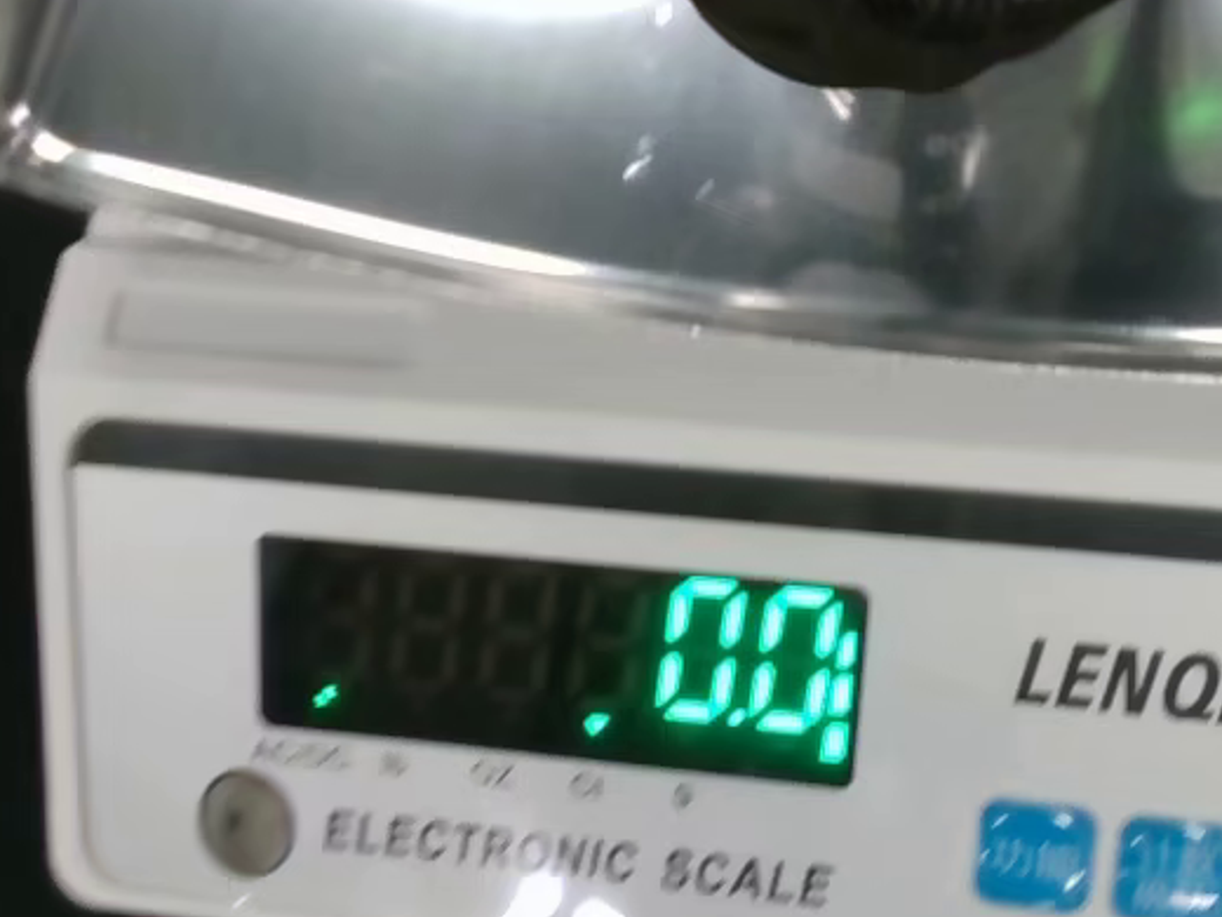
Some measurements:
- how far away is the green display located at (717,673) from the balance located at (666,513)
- ~2.1 centimeters
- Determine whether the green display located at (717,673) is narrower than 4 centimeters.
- yes
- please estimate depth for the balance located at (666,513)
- 17.2 centimeters or so.
